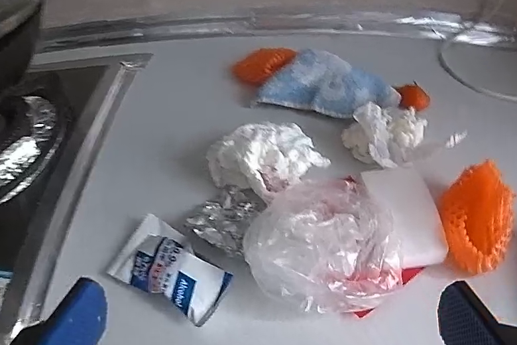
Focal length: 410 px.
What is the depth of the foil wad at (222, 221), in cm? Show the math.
Actual size ≈ 6.0 cm
Edge pixels: (210, 245), (240, 189)
Size in pixels = √((240 - 210)² + (245 - 189)²) = 64 px
Distance from the camera = focal length · actual size / size in pixels = 410 · 6.0 / 64 = 38.4 cm
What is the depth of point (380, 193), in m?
0.359
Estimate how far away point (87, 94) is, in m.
0.498
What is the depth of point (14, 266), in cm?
33.2
